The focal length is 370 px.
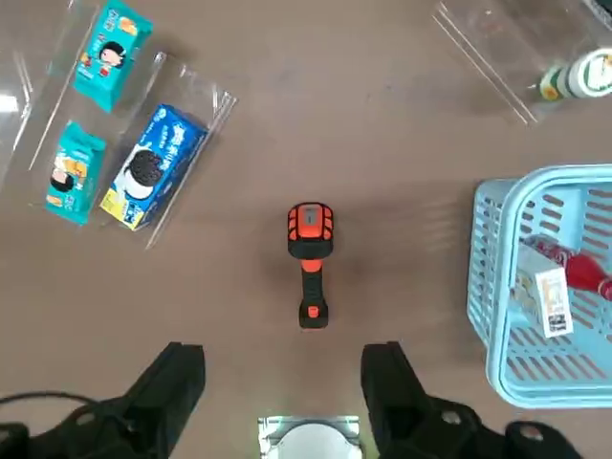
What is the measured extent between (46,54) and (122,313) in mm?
438

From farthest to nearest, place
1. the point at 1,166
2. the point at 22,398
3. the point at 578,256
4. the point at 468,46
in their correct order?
1. the point at 22,398
2. the point at 1,166
3. the point at 468,46
4. the point at 578,256

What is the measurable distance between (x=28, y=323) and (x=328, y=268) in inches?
22.32

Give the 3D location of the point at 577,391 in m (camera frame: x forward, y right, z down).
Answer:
(0.500, 0.365, 0.216)

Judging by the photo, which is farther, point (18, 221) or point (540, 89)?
point (18, 221)

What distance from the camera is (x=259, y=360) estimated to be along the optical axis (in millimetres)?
691

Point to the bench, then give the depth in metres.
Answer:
[382, 144], 0.584 metres

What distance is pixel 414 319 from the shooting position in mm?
663

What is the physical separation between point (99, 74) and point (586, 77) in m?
0.594

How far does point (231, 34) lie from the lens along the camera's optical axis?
0.547 meters

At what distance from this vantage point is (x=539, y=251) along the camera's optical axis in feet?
1.874

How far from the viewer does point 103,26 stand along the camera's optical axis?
1.420 feet

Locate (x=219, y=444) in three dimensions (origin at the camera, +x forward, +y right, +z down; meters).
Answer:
(0.747, -0.182, 0.429)

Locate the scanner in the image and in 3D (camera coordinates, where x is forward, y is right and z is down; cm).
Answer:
[310, 261], at (55.8, 0.2, 4.2)

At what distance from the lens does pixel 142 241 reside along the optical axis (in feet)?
2.079

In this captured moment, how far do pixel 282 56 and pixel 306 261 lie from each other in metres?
0.310

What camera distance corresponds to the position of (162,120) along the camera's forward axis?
0.500 meters

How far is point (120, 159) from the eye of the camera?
56.3 centimetres

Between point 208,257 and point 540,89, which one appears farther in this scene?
point 208,257
